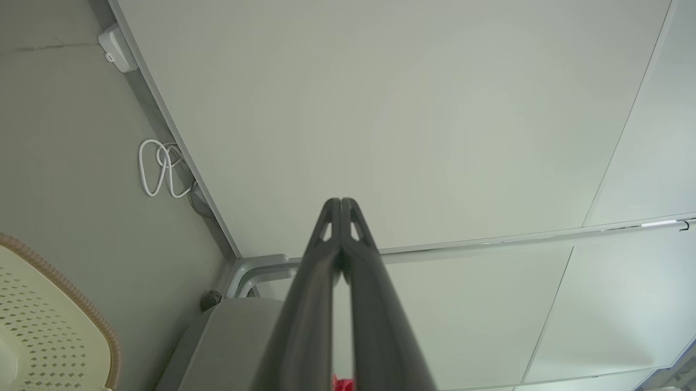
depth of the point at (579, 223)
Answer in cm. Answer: Depth: 83.5cm.
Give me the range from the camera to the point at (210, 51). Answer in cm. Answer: 59.7cm.
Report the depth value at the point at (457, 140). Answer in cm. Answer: 70.2cm or so.
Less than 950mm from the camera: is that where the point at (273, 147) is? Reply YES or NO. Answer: YES
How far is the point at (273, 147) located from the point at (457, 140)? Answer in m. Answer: roughly 0.489m
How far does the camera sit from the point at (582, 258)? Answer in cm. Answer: About 88.9cm.
